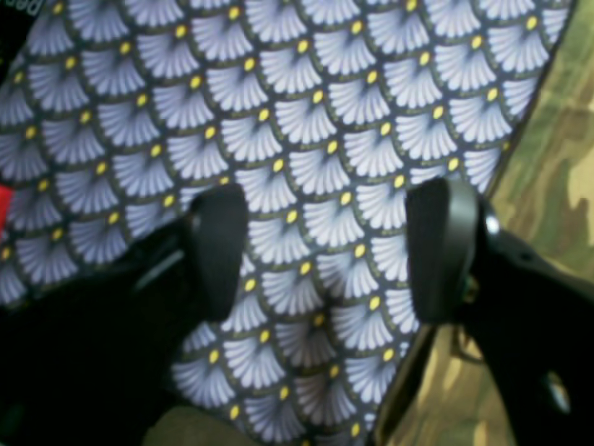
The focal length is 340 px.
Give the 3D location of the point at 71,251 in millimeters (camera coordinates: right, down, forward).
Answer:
(-114, 14, 183)

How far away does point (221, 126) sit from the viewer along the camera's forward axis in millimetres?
175

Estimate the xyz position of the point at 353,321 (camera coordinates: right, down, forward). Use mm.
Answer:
(29, 49, 165)

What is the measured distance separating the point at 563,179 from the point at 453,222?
0.122 m

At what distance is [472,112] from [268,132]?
0.103 meters

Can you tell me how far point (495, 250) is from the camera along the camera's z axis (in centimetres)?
7.3

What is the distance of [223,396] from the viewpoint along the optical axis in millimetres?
169

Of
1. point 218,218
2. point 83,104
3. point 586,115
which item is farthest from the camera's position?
point 83,104

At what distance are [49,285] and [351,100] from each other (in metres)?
0.180

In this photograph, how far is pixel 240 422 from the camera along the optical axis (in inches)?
6.64

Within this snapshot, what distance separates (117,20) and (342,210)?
0.502ft

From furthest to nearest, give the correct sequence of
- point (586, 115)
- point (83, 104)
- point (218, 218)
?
point (83, 104), point (586, 115), point (218, 218)

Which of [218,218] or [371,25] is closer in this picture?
[218,218]

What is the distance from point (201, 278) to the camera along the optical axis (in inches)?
3.47

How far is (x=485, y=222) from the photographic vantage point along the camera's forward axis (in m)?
0.078

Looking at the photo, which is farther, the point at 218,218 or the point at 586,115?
the point at 586,115

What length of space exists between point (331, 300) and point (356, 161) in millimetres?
70

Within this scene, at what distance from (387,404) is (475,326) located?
0.103 m

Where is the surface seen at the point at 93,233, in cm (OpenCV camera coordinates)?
(-10.3, 0.6, 18.1)

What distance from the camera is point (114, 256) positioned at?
0.180m

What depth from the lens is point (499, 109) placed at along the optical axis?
159 millimetres

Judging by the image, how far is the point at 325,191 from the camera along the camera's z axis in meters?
0.167

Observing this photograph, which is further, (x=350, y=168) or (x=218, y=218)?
(x=350, y=168)
